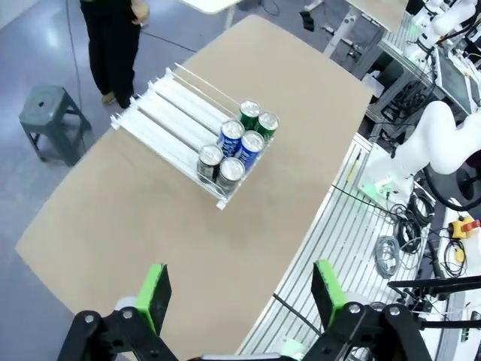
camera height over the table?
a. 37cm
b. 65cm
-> b.
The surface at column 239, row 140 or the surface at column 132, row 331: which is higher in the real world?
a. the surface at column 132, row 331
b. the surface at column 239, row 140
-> a.
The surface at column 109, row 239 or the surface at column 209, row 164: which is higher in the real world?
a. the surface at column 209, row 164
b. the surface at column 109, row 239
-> a.
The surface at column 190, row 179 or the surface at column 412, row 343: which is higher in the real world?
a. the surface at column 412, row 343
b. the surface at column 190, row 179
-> a.
